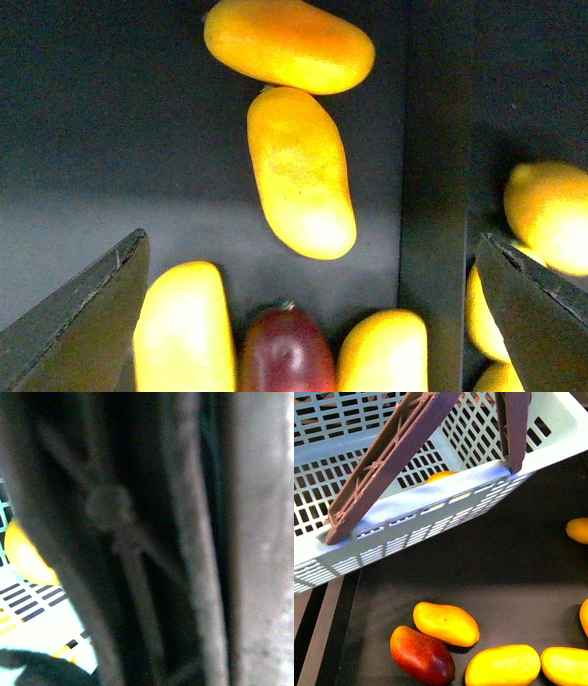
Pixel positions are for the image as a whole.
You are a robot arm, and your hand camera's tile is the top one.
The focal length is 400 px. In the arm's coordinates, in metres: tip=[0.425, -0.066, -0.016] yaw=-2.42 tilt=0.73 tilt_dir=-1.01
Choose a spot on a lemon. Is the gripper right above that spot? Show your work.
Lemon: pixel (555, 217)
Going straight down, the gripper lands at: (251, 238)
Offset right in the picture ~ 0.193 m
Offset up in the picture ~ 0.017 m
Picture right, in the arm's axes = (cos(yaw), sin(yaw)) = (cos(-2.42), sin(-2.42)) = (-0.751, -0.661)
Picture up, in the arm's axes = (-sin(yaw), cos(yaw)) = (0.661, -0.751)
Move = offset right * picture right + offset up * picture up = 0.193 * (-0.751, -0.661) + 0.017 * (0.661, -0.751) = (-0.134, -0.140) m
Goal = tip + move = (0.425, -0.066) + (-0.134, -0.140) = (0.291, -0.206) m
Distance to move = sqrt((-0.134)**2 + (-0.140)**2) = 0.194 m
Lined up (within 0.02 m)? 0.194 >= 0.02, so no
